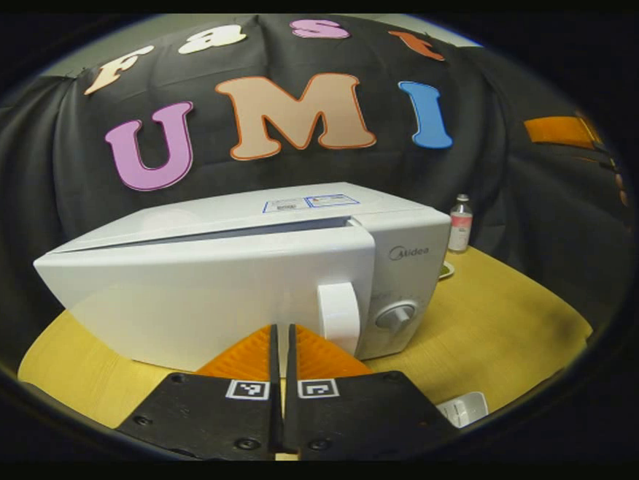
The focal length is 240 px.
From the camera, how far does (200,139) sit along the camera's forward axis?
17.75 inches

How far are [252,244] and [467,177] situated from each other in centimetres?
66.6

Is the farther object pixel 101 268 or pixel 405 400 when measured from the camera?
pixel 101 268

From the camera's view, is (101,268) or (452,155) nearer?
(101,268)

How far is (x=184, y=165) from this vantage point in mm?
469

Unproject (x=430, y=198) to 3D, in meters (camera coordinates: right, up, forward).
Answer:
(0.313, 0.129, 0.588)

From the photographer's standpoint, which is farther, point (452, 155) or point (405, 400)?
point (452, 155)

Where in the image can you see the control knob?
(395, 315)

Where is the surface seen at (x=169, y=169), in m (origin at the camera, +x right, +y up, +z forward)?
(-0.363, 0.202, 0.464)

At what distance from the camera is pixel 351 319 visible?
127mm

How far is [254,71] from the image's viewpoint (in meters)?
0.407

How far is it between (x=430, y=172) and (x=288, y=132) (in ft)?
1.280

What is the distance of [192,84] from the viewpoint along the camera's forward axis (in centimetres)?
38.1

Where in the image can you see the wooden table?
(510, 318)

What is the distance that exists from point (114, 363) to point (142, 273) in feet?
0.942

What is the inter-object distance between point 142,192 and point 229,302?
21.60 inches

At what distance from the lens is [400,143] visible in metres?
0.541

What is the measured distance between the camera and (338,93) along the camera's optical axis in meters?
0.474

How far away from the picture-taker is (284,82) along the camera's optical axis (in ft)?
1.434
